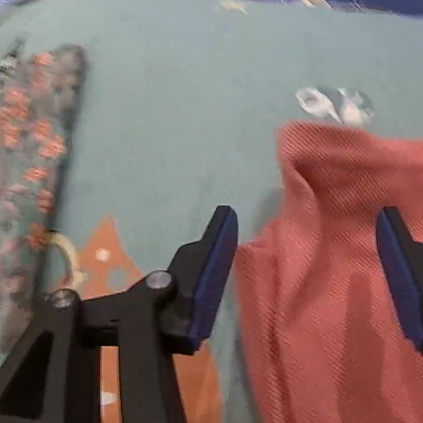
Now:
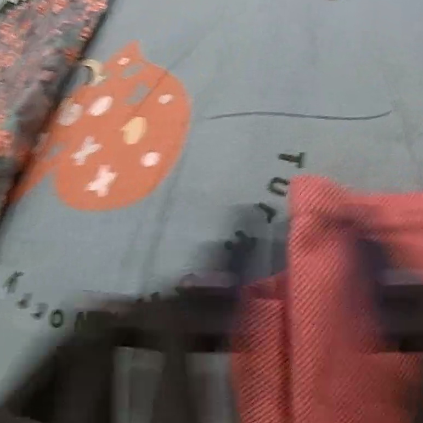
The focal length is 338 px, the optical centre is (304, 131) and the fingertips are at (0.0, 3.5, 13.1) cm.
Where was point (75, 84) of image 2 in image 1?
[52, 273]
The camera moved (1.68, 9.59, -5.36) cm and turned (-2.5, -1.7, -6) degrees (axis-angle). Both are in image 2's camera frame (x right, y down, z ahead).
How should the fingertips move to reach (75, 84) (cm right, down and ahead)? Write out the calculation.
Match in image 1: (52, 273)
Lens distortion: too large to triangulate
Estimated depth: about 20.2 cm
Right of the camera: about -16.5 cm
Down from the camera: about -3.4 cm
From the fingertips = (right, down, depth) - fingertips = (-16.5, -3.4, 20.2) - (0.0, 3.5, 13.1) = (-16.5, -6.9, 7.1) cm
Between the fingers? no
